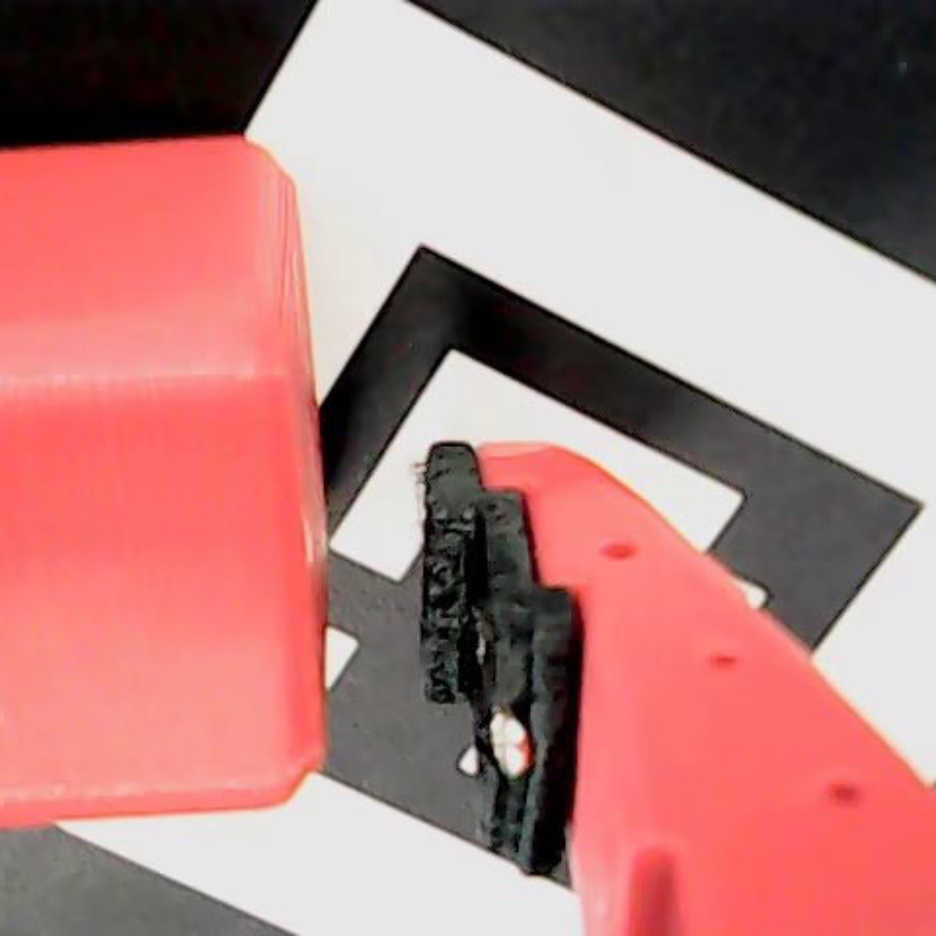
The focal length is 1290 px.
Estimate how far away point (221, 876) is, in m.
0.09
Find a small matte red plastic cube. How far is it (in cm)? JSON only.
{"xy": [41, 527], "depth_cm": 5.5}
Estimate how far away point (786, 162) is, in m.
0.07
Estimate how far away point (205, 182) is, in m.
0.07
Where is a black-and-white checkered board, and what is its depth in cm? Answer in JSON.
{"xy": [531, 272], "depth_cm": 7.6}
